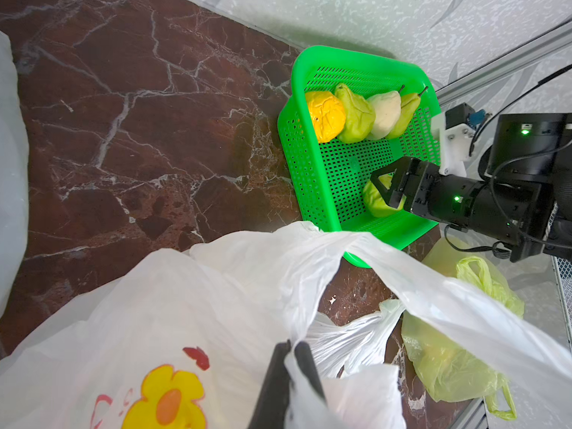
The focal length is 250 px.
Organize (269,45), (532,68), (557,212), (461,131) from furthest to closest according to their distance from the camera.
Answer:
(532,68), (269,45), (461,131), (557,212)

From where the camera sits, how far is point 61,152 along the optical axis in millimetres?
232

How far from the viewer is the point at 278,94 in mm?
389

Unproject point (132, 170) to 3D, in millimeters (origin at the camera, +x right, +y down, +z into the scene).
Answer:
(-156, -43, 263)

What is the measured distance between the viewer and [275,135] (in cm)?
37.5

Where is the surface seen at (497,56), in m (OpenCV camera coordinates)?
(0.478, -0.336, 0.558)

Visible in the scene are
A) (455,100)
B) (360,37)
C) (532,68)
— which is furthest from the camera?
(455,100)

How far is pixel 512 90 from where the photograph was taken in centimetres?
56.5

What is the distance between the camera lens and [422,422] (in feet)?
1.582

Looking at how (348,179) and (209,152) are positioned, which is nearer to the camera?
(209,152)

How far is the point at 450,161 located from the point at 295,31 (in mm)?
316

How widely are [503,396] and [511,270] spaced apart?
27.0 cm

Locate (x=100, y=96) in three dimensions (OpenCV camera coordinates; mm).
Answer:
(-184, -110, 256)

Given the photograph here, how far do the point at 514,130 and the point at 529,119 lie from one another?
0.042 ft

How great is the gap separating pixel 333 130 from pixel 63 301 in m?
0.344

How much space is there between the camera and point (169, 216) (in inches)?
10.91

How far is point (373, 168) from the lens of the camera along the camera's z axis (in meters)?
0.498

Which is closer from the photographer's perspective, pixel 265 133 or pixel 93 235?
pixel 93 235

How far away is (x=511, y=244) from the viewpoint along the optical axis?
0.258 meters

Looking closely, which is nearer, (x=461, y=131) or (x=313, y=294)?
(x=313, y=294)

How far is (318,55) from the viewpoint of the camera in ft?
1.013

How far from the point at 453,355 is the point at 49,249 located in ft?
1.892

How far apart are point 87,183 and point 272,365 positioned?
0.251 m
